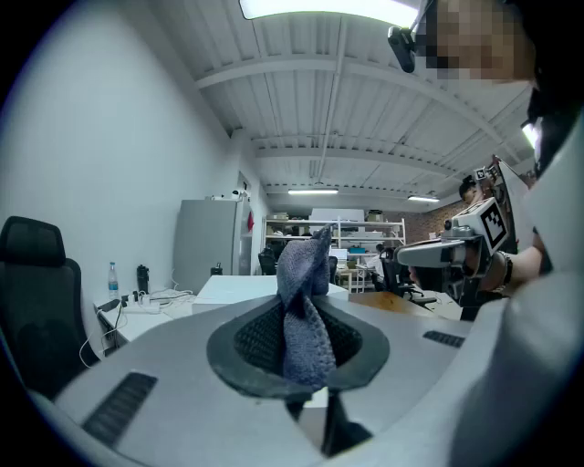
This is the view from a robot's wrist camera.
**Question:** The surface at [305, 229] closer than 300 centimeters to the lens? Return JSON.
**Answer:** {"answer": false}

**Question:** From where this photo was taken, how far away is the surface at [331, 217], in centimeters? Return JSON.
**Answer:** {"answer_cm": 412}

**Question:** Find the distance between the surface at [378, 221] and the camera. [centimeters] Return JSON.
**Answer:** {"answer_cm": 339}

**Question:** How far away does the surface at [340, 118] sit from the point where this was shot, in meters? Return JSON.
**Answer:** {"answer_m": 1.58}

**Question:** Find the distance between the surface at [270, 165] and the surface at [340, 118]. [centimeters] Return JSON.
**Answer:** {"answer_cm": 177}

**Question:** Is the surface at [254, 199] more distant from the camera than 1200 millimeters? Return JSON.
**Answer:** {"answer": true}

